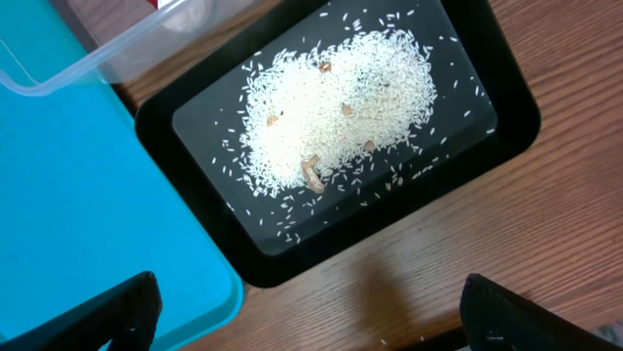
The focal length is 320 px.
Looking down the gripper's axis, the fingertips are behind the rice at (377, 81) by 20.5 centimetres.
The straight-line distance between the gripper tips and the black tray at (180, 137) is 23.9 centimetres.
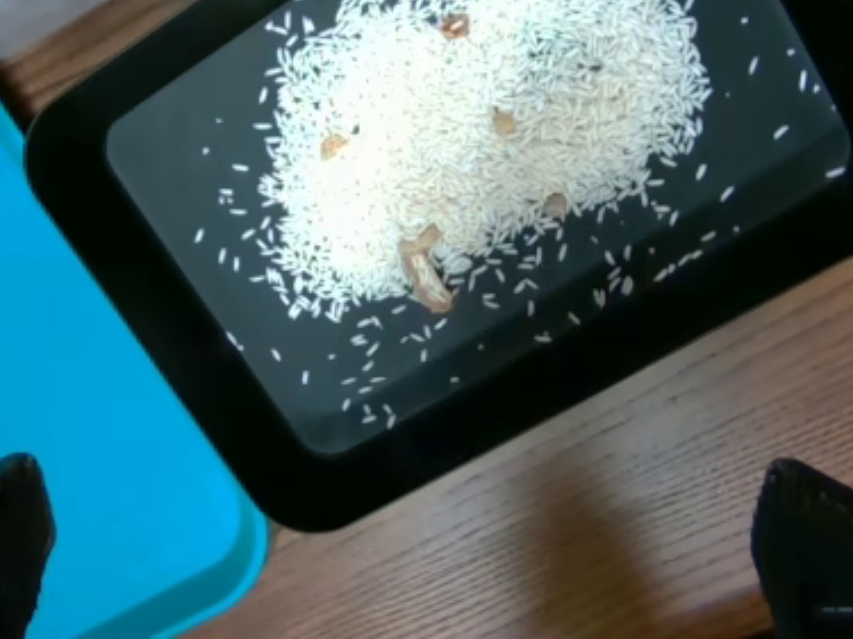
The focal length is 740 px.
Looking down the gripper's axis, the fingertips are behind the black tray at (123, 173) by 20.7 centimetres.
